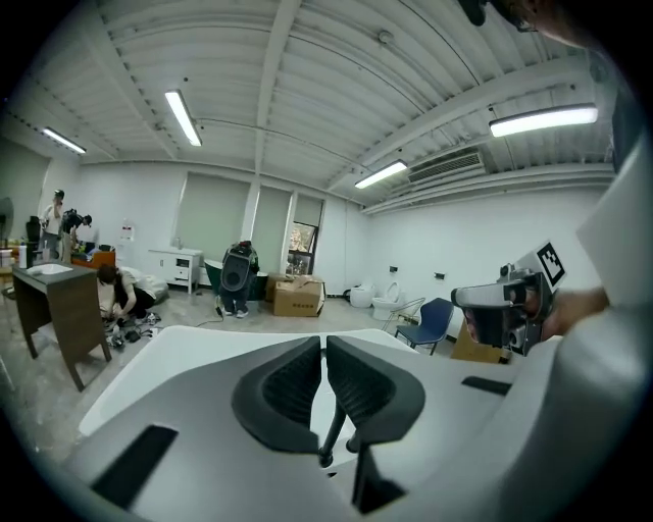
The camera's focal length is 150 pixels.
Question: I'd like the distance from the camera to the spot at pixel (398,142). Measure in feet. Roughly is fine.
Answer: 5

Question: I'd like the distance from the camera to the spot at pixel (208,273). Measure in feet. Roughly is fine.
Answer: 8

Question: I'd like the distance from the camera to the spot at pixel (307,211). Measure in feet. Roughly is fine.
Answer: 13

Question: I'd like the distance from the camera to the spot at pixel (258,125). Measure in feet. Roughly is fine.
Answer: 5

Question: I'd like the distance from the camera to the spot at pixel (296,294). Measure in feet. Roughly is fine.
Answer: 8

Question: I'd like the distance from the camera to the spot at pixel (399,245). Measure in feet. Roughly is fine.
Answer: 11

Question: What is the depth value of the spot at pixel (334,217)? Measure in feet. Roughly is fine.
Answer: 13

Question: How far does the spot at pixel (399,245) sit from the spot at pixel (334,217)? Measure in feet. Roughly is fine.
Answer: 6

